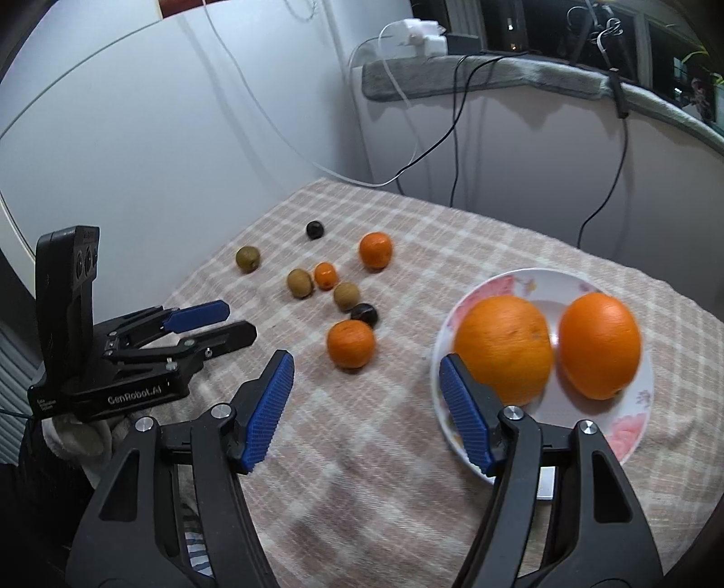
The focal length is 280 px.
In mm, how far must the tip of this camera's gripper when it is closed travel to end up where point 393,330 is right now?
111

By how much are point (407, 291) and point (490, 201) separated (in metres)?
0.32

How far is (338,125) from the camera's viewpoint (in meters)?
0.50

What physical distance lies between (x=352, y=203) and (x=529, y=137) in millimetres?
299

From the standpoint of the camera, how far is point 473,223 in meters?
0.31

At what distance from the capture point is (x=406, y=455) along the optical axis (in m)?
0.16

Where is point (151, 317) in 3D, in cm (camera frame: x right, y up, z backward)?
(-17.3, -2.6, -17.7)

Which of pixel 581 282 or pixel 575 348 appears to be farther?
pixel 581 282

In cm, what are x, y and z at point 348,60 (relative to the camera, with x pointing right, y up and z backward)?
(-3.2, 45.0, -42.4)

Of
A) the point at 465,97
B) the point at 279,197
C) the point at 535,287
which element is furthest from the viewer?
the point at 279,197

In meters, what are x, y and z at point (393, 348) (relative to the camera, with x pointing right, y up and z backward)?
(0.024, -0.052, -0.225)

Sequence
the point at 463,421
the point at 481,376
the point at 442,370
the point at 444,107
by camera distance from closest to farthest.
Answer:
the point at 463,421 → the point at 442,370 → the point at 481,376 → the point at 444,107

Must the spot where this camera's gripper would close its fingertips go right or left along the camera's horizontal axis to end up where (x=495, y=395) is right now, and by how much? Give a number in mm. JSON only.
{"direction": "right", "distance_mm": 44}

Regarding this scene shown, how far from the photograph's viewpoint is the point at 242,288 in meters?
0.32

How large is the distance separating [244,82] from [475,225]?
402 millimetres

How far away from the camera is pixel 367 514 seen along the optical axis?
13.5 cm

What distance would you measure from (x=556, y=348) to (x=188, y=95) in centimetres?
51.9

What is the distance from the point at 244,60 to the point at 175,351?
0.43 meters

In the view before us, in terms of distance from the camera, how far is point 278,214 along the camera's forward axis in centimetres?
42.7

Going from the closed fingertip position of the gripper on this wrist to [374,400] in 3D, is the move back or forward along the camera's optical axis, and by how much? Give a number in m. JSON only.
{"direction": "forward", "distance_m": 0.067}

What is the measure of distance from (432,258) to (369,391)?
0.508ft

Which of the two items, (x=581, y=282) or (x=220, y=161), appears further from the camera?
(x=220, y=161)

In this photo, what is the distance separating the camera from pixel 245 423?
0.228 feet

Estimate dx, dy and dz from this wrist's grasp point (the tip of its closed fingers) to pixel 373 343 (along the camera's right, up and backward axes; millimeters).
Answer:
(6, -8, -80)

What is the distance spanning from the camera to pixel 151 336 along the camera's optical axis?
0.17 m

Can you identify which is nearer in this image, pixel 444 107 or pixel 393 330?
pixel 393 330

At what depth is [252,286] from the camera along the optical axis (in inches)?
12.37
